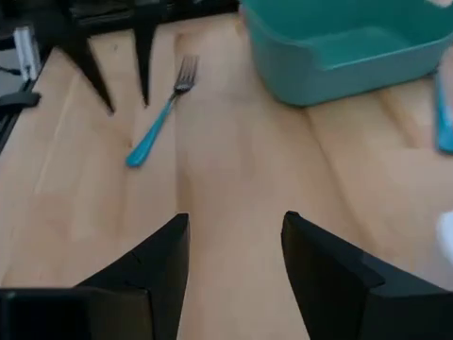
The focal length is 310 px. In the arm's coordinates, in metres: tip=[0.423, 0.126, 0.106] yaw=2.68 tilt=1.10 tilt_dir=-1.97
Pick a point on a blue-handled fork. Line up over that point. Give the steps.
Blue-handled fork: pixel (158, 123)
Where the gripper would land: (251, 322)
Offset right in the image ≈ -0.082 m
Offset up in the image ≈ 0.199 m
Image right, in the arm's axes = (cos(yaw), sin(yaw)) = (cos(2.68), sin(2.68)) = (-0.895, 0.445)
Image up, in the arm's axes = (-sin(yaw), cos(yaw)) = (-0.445, -0.895)
Move = offset right * image right + offset up * image up = -0.082 * (-0.895, 0.445) + 0.199 * (-0.445, -0.895) = (-0.015, -0.215) m
Target = tip + move = (0.423, 0.126) + (-0.015, -0.215) = (0.408, -0.089) m
Distance to move = sqrt((-0.015)^2 + (-0.215)^2) = 0.216 m
Lined up before moving (within 0.02 m)? 0.216 >= 0.02, so no
